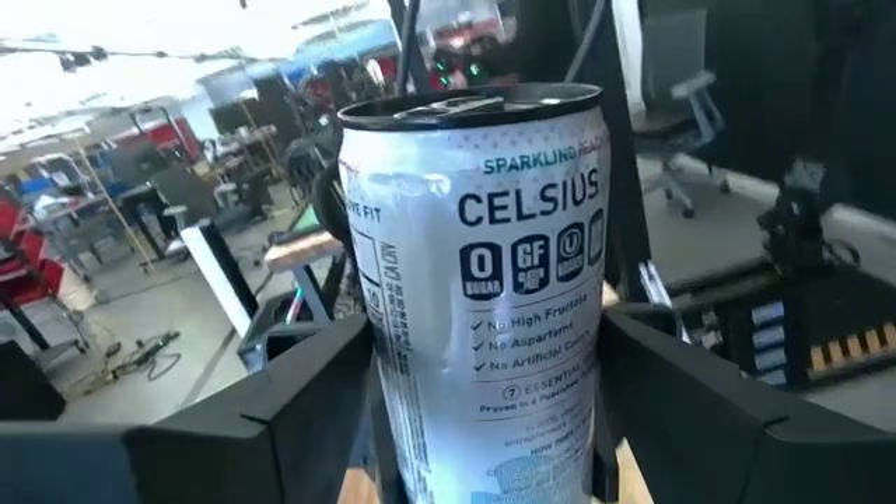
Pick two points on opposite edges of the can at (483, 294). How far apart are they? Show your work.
Physical span ~ 4.8 cm
Endpoints: (364, 294), (601, 294)
Span in pixels = 601 - 364 = 237 px
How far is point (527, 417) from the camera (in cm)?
9.2
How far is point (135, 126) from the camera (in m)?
4.262
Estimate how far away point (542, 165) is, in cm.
7.5
